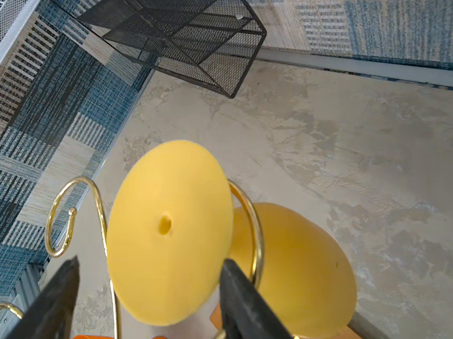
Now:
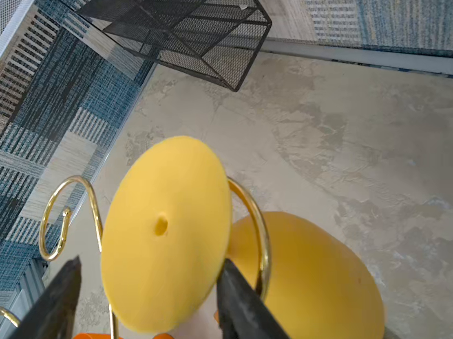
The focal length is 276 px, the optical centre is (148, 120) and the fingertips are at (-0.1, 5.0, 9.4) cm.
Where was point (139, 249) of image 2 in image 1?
[144, 246]
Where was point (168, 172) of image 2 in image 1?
[170, 174]
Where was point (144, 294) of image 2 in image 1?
[151, 288]
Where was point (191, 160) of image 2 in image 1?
[192, 163]
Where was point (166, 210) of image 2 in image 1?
[169, 210]
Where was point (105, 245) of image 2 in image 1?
[110, 242]
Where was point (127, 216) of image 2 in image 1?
[131, 216]
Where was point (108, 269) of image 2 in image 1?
[113, 264]
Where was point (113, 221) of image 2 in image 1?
[116, 221]
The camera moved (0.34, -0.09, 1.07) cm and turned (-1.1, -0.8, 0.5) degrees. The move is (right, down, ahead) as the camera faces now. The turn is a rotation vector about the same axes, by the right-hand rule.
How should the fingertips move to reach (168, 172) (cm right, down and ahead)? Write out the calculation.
Same point in image 1: (170, 174)
Lens distortion: small
With the camera's turn undone = (170, 174) rotated by (1.1, 0.8, -0.5) degrees = (174, 168)
Parallax in x = 174 - 168 = 6 px, too small to triangulate
Depth by eye ≈ 12.6 cm
Right of the camera ≈ 0.9 cm
Down from the camera ≈ 2.2 cm
Offset = (right, down, depth) - fingertips = (0.9, 2.2, 12.6) - (-0.1, 5.0, 9.4) = (1.0, -2.8, 3.2) cm
Is that point where the fingertips would close? no
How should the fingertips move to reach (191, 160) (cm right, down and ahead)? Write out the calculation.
Same point in image 1: (192, 163)
Lens distortion: small
With the camera's turn undone = (192, 163) rotated by (1.1, 0.8, -0.5) degrees = (196, 157)
Parallax in x = 196 - 191 = 5 px, too small to triangulate
Depth by eye ≈ 11.8 cm
Right of the camera = (x - centre x) × depth / focal length = (191 - 148) × 11.8 / 276 = 1.8 cm
Down from the camera = (y - centre y) × depth / focal length = (160 - 120) × 11.8 / 276 = 1.7 cm
Offset = (right, down, depth) - fingertips = (1.8, 1.7, 11.8) - (-0.1, 5.0, 9.4) = (1.9, -3.3, 2.4) cm
Is that point where the fingertips would close? no
